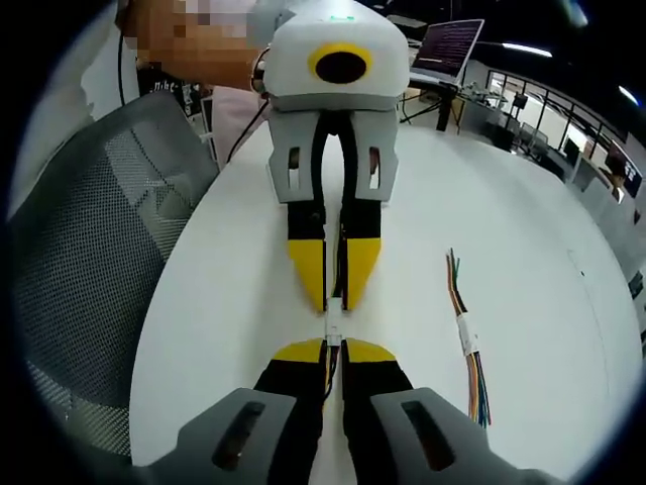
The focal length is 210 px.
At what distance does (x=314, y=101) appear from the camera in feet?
0.334

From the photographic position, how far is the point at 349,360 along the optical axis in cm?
8.3

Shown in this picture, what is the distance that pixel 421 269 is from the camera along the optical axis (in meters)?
0.172

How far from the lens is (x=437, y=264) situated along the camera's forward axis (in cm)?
17.6

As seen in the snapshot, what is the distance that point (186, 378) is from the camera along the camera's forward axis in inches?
4.06

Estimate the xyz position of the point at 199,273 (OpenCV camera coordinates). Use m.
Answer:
(-0.115, 0.024, 0.163)

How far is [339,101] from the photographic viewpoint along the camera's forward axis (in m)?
0.102

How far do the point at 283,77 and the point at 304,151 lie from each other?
47 millimetres

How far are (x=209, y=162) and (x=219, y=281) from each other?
0.220 m

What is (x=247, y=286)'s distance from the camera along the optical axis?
6.21 inches

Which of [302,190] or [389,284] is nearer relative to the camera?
[302,190]

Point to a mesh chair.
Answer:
(91,263)

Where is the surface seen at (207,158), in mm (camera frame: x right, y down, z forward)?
(-191, -137, 274)

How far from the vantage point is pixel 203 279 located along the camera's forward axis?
15.9 cm

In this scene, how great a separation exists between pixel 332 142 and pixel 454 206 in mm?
233

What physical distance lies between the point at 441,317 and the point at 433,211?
133 mm

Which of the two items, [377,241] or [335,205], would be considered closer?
[377,241]

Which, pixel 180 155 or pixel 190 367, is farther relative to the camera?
pixel 180 155
